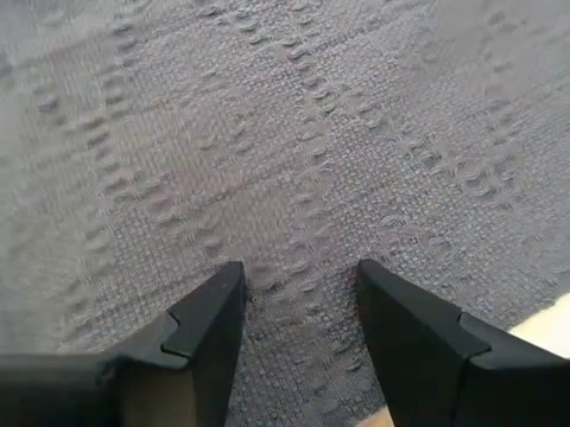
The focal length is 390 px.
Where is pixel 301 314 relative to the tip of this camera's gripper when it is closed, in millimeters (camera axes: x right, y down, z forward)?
(-1, 9, 0)

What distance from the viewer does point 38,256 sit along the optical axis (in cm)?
10.9

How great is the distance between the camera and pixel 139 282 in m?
0.11

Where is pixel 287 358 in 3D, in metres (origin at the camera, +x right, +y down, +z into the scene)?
(0.001, 0.041, 0.107)

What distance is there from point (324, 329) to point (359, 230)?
1.22 inches

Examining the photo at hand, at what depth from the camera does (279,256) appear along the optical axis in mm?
113

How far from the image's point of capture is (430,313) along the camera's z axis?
0.07 meters

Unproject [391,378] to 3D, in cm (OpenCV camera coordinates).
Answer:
(2.3, 3.6, 8.5)

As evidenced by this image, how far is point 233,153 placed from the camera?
120 millimetres

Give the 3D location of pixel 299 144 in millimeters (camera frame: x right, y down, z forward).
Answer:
(5, -22, 123)

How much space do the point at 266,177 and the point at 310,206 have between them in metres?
0.02

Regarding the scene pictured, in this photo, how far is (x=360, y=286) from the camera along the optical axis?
0.338ft

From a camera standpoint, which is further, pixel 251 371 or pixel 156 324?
pixel 251 371

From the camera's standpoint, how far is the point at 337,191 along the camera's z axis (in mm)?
119

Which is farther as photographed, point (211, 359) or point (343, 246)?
point (343, 246)

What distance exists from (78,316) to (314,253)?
0.230 ft

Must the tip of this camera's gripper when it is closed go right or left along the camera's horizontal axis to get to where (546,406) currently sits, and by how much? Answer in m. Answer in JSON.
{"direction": "right", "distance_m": 0.025}

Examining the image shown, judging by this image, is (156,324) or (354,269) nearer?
(156,324)

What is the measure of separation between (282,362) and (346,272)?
3.2cm

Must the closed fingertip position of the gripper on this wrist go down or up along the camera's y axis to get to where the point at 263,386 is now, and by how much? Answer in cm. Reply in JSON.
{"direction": "down", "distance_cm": 2.8}

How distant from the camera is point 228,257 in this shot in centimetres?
11.3

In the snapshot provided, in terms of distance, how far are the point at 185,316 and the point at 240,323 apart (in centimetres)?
2.7

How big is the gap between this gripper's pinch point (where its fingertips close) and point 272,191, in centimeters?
2.9

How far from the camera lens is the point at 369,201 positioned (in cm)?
12.0
